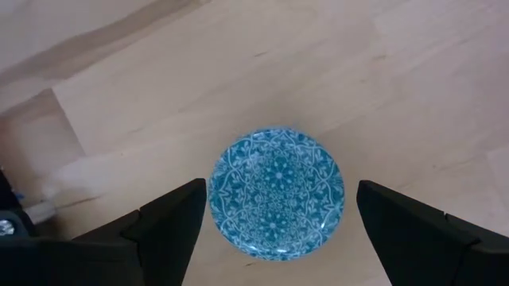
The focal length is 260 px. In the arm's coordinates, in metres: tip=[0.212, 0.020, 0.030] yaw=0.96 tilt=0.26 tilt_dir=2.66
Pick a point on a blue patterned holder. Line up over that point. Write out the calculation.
Blue patterned holder: at (277, 193)
Going straight down, the gripper lands at: (279, 186)
Gap right in the image ≈ -0.001 m
Gap up in the image ≈ -0.003 m
Image right, in the arm's axes = (cos(yaw), sin(yaw)) = (cos(0.96), sin(0.96)) = (0.574, 0.819)
Image up, in the arm's axes = (-sin(yaw), cos(yaw)) = (-0.819, 0.574)
Move = gap right · image right + gap up · image up = -0.001 · (0.574, 0.819) + (-0.003) · (-0.819, 0.574) = (0.002, -0.003) m
New position = tip + move = (0.212, 0.020) + (0.002, -0.003) = (0.214, 0.017) m
Length of the move = √(0.002² + (-0.003)²) = 0.004 m
Lined up before moving (within 0.02 m)? 0.004 < 0.02, so yes
